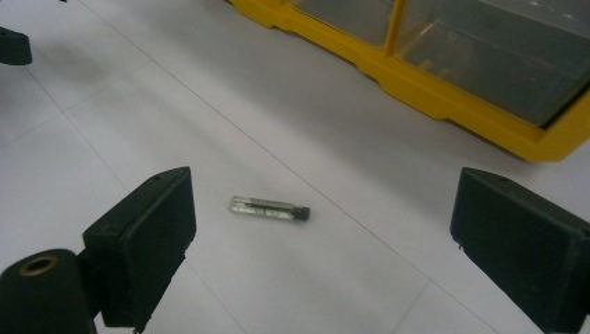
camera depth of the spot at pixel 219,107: 10 inches
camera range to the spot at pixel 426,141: 9 inches
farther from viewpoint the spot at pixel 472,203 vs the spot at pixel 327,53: the spot at pixel 327,53
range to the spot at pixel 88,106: 11 inches
